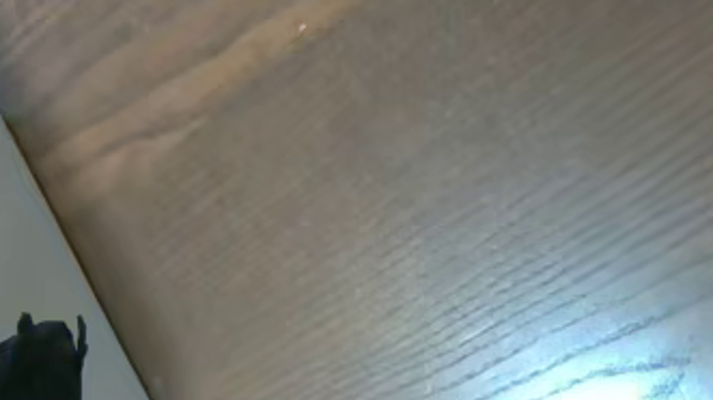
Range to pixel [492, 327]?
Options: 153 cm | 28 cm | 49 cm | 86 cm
28 cm

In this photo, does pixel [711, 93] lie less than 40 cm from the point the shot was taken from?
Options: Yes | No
Yes

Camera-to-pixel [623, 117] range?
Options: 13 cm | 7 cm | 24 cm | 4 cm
24 cm

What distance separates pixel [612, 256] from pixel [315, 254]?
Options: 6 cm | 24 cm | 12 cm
12 cm

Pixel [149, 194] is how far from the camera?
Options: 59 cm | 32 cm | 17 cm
32 cm

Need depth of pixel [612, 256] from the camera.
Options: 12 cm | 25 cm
25 cm

